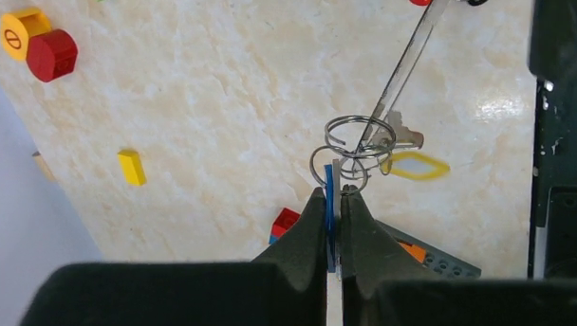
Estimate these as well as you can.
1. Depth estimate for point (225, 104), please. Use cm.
46.1
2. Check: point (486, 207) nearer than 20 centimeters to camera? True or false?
False
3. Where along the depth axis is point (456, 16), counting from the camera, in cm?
30.2
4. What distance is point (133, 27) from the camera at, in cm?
46.0
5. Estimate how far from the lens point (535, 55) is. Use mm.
78
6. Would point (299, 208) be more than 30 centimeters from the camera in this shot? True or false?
True
